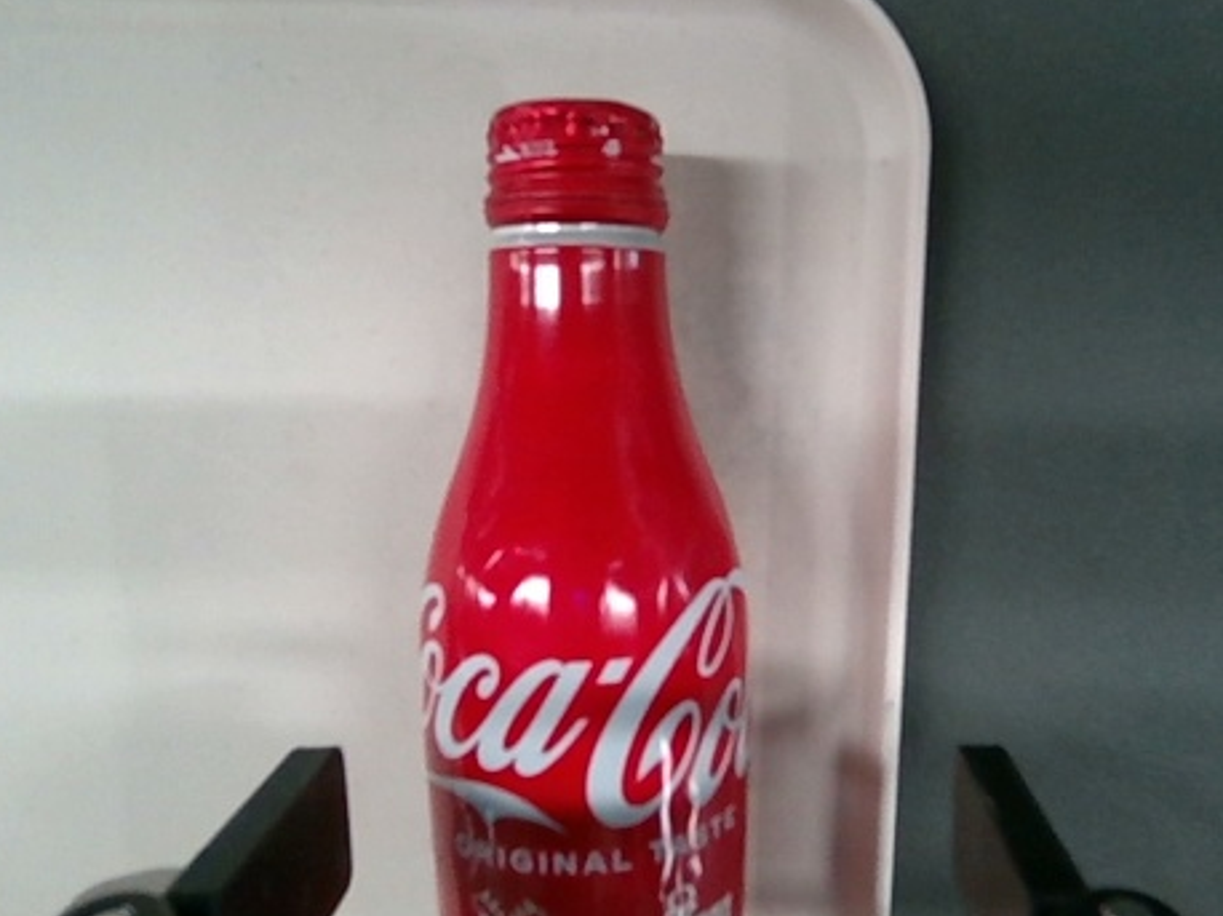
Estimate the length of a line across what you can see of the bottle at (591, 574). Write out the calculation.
True size ~ 4.4 cm
Opposite edges: (428, 576), (735, 574)
Size in the image = sqrt((735 - 428)**2 + (576 - 574)**2) = 307 px
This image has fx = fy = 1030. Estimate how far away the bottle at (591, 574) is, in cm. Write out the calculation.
Depth = focal length * true size / size in the image = 1030 * 4.4 / 307 = 14.8 cm
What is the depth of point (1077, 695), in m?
0.193
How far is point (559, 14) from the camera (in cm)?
18.6
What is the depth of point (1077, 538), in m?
0.191
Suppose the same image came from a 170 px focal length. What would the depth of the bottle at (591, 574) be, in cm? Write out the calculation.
Depth = focal length * true size / size in the image = 170 * 4.4 / 307 = 2.4 cm
